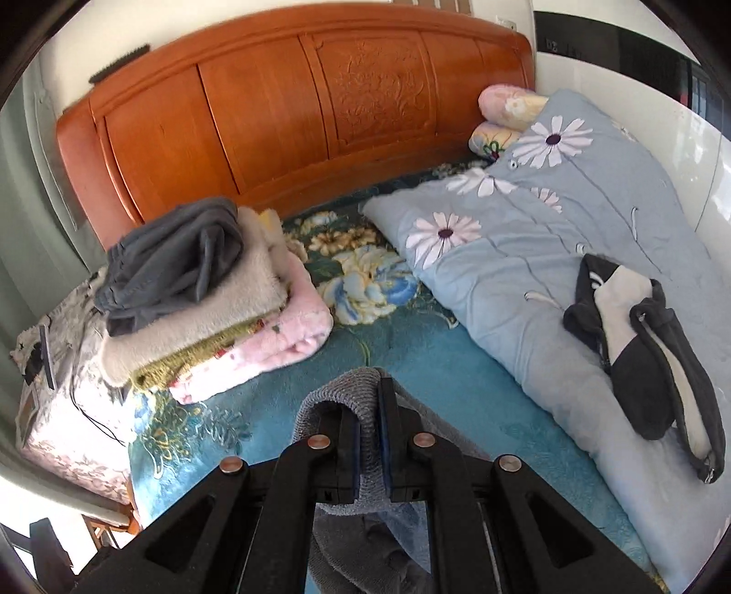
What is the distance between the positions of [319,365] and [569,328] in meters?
0.388

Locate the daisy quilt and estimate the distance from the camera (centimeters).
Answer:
[503, 256], 42.0 centimeters

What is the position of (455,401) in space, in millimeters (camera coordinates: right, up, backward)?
(125, -120, -357)

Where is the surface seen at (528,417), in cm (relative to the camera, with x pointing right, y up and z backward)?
(22.6, -14.3, -32.0)

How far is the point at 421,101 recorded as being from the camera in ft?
2.105

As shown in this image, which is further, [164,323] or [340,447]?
[164,323]

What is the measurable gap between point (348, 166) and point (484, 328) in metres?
0.575

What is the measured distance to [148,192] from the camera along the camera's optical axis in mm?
486

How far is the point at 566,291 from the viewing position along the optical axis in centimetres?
38.4

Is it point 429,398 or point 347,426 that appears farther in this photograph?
point 429,398

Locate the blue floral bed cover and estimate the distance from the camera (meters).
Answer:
[434,366], 0.397 meters

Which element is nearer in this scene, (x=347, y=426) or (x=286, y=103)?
(x=347, y=426)

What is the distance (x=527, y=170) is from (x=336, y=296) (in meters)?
0.578

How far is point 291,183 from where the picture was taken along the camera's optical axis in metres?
0.658

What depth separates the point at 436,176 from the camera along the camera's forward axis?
763 mm

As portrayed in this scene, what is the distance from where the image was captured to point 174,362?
0.996ft

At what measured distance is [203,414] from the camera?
0.377 m

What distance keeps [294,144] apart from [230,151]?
16.3cm

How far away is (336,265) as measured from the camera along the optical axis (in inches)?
22.18

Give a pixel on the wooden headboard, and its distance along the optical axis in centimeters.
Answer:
(283, 105), 51.2 centimeters
